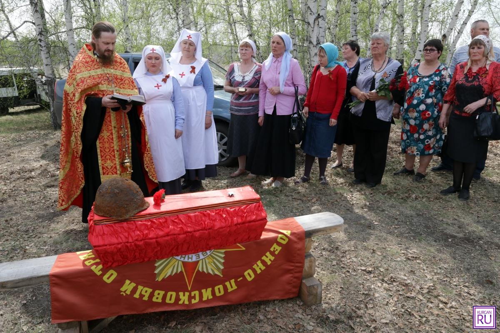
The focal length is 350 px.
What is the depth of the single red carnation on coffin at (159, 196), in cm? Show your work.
Edges: (159, 189), (159, 205)
Real size ≈ 9.8 cm
Size in pixels = 205 - 189 = 16 px
Distance from the camera = focal length * real size / size in pixels = 350 * 9.8 / 16 = 214.4 cm
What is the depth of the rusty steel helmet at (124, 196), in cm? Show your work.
Edges: (93, 205), (149, 205)
Real size ≈ 32.3 cm
Size in pixels = 149 - 93 = 56 px
Distance from the camera = focal length * real size / size in pixels = 350 * 32.3 / 56 = 201.9 cm
